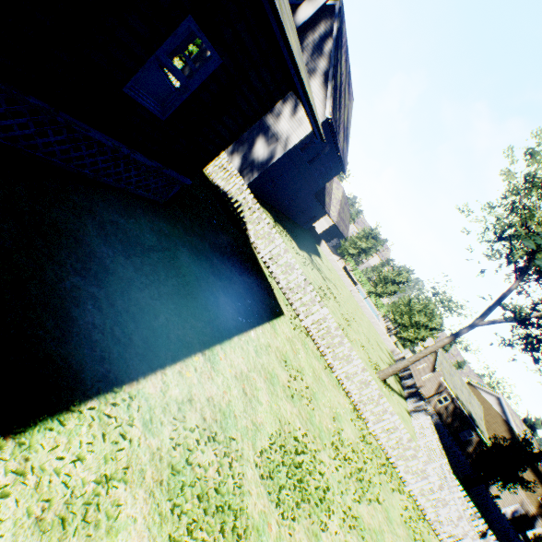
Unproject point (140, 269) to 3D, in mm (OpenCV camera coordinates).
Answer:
(-2573, -22, 5866)

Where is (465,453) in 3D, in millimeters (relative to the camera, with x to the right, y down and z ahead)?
(25299, 23622, 37254)

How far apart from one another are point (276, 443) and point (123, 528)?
141 inches

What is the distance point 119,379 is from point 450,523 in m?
15.0

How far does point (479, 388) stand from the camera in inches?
1965

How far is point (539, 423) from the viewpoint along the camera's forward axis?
53.0 meters

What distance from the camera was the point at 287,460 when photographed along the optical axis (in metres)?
6.08

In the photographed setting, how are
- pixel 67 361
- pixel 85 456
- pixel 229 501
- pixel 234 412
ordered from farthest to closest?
1. pixel 234 412
2. pixel 229 501
3. pixel 67 361
4. pixel 85 456

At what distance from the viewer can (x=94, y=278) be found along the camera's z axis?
4794 mm

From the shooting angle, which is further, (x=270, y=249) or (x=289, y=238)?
(x=289, y=238)

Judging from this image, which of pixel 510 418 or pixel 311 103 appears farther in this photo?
pixel 510 418

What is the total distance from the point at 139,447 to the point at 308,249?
86.5ft

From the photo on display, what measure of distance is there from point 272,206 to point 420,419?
1972cm

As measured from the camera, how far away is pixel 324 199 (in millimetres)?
34549

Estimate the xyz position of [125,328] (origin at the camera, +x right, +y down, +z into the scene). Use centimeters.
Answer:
(-231, 92, 471)

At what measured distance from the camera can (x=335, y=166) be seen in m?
26.5

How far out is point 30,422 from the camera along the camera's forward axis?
2.92 meters

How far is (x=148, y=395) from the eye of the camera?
14.1 ft

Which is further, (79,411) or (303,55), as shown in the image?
(303,55)

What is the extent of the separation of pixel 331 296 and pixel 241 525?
20411 mm

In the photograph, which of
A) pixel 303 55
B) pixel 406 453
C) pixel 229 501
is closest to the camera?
pixel 229 501

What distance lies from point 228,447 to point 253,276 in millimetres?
6752

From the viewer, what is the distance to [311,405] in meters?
8.65
